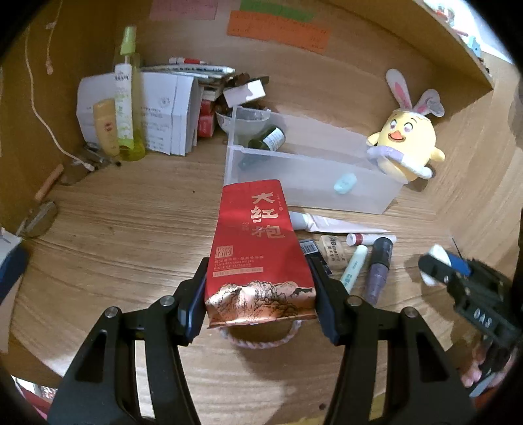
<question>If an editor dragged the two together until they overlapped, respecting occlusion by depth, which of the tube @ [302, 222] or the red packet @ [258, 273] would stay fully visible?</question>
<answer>the red packet</answer>
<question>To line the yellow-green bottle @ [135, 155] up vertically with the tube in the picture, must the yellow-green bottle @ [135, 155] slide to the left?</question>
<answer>no</answer>
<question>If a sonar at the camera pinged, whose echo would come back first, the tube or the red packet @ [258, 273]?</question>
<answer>the red packet</answer>
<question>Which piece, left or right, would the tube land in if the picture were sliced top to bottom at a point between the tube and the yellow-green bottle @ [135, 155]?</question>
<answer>right</answer>
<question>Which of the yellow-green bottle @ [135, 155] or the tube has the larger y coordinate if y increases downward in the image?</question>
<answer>the tube</answer>
